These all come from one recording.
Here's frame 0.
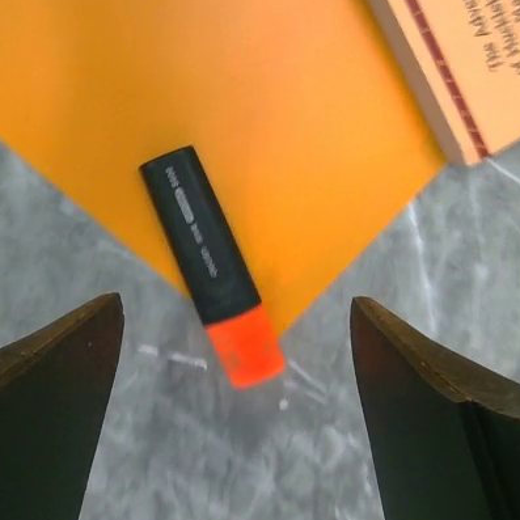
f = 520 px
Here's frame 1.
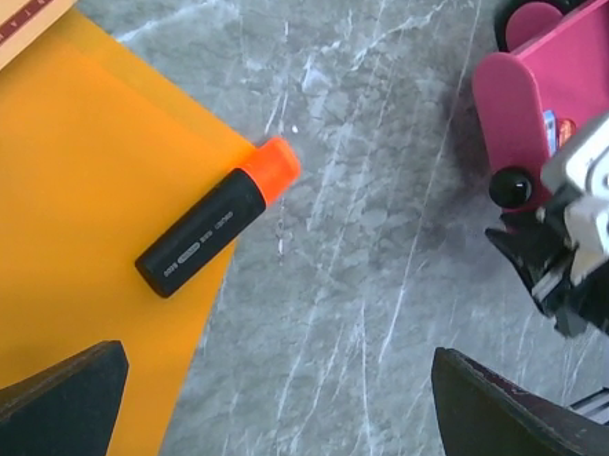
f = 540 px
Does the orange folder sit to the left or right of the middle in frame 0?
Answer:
left
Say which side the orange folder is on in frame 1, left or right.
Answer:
left
